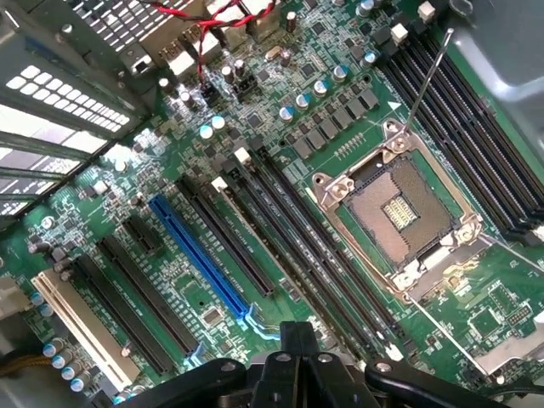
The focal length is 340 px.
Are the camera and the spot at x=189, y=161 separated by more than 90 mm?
Yes

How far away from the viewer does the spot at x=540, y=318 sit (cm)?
16.1 cm

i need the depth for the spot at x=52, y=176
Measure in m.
0.194 m

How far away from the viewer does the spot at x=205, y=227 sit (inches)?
8.4 in

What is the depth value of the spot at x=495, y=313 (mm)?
216 mm

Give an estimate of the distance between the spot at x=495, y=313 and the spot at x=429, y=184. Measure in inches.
3.8 in

